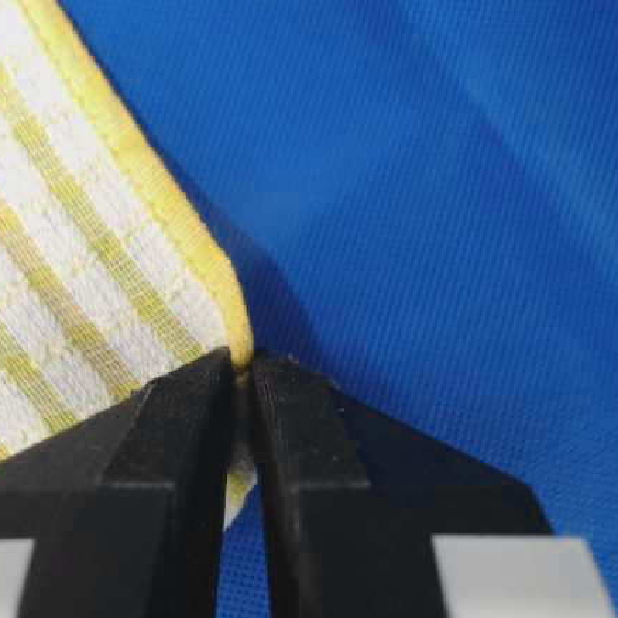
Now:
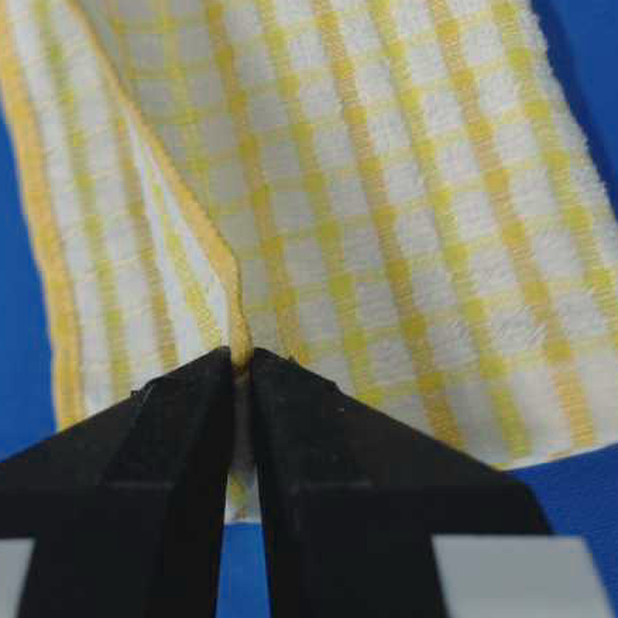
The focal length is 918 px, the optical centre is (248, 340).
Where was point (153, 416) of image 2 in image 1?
on the gripper
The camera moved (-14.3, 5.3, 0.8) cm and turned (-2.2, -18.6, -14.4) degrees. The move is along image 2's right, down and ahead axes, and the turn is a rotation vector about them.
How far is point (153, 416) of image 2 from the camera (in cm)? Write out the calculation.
Match in image 1: it moves with the camera, so can't triangulate
Depth by eye ≈ 11.2 cm
